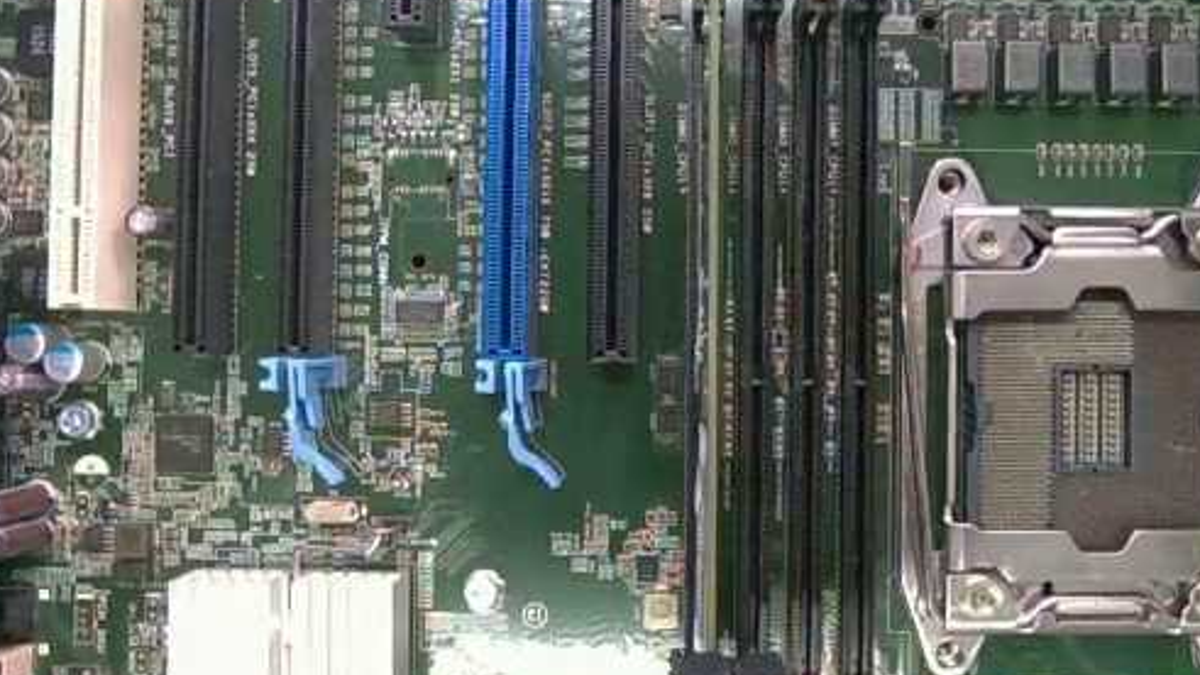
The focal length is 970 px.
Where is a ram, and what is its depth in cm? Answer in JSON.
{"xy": [705, 292], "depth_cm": 19.5}
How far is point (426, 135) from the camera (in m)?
0.199
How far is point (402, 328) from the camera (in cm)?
19.8
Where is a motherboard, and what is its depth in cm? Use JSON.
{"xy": [416, 536], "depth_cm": 19.6}
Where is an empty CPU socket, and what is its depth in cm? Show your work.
Pixel: (1103, 426)
Opposite edges: (1103, 209), (1103, 629)
Apparent size = 629 - 209 = 420 px
Actual size ≈ 8.4 cm
Distance = focal length * actual size / apparent size = 970 * 8.4 / 420 = 19.4 cm
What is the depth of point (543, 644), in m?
0.196
